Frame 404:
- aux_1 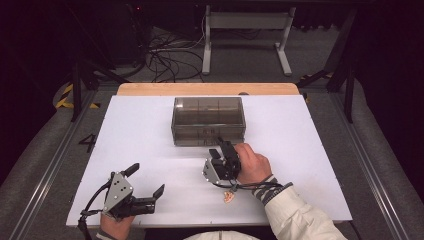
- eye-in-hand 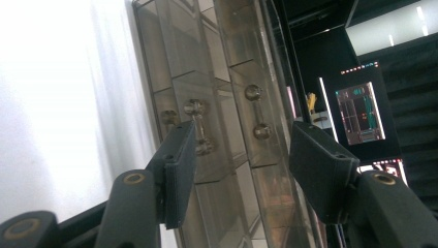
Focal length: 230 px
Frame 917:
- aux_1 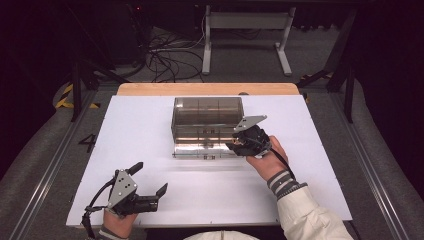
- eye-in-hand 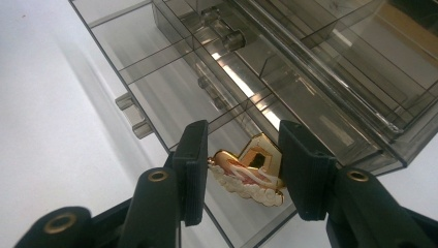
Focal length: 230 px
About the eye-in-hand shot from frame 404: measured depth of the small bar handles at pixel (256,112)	148 mm
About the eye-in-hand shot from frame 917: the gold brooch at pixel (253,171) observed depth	83 mm
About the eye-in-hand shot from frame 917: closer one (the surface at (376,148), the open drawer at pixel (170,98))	The surface at (376,148)
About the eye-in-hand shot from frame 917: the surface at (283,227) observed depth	172 mm
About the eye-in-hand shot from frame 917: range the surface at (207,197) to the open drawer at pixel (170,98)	97 mm
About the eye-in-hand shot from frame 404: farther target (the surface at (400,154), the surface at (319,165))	The surface at (400,154)
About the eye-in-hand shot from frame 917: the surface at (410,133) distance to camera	97 mm
